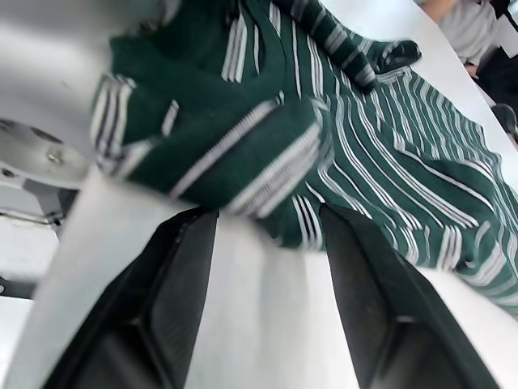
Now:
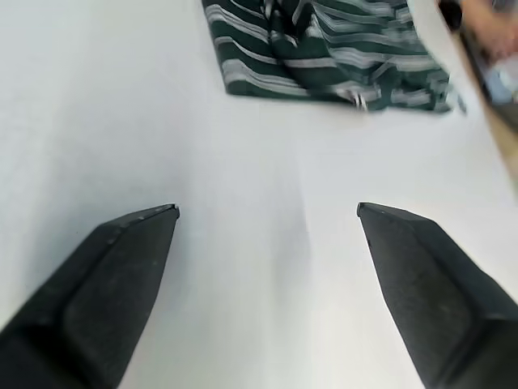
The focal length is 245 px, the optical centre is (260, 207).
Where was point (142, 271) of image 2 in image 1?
on the gripper
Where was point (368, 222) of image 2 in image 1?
on the gripper
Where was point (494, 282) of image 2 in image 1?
on the gripper
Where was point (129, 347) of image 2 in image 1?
on the gripper
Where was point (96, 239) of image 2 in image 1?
on the gripper
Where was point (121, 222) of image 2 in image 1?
on the gripper
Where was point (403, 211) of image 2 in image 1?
on the gripper
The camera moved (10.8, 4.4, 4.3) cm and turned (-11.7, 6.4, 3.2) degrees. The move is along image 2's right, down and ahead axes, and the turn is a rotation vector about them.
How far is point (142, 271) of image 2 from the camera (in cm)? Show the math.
Same point in image 1: it moves with the camera, so can't triangulate
Estimated depth ≈ 7.3 cm
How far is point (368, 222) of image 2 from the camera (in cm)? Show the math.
Same point in image 1: it moves with the camera, so can't triangulate
Estimated depth ≈ 9.2 cm
